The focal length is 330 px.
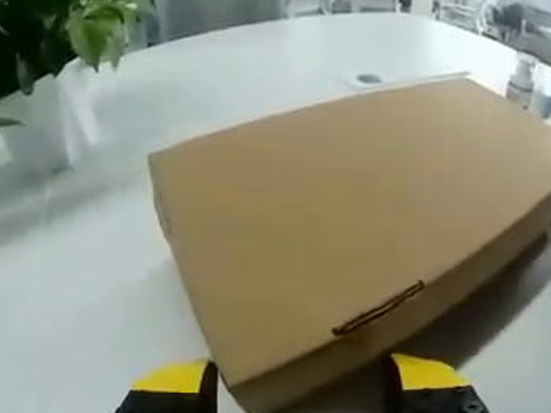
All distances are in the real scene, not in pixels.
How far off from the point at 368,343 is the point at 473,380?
113mm

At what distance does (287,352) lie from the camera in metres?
0.098

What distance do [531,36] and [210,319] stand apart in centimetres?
503.8

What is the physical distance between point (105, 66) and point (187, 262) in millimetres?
854

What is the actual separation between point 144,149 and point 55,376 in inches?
11.05

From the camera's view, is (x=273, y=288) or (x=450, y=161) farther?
(x=450, y=161)

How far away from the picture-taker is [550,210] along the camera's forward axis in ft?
0.499

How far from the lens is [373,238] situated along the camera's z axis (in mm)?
130

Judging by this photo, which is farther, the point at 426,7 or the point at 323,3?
the point at 426,7

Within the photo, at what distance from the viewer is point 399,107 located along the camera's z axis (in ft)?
0.697

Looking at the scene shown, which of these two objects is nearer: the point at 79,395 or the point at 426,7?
the point at 79,395

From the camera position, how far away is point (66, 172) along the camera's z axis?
0.367 m

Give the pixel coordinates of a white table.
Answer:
[13,324]

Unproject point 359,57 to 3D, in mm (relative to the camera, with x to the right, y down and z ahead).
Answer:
(162, -297, 594)

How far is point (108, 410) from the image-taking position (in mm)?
160

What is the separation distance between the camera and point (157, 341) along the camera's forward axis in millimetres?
199

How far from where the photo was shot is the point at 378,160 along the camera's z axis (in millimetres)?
169

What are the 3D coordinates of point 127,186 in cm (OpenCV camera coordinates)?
(-15.8, -2.2, 33.0)
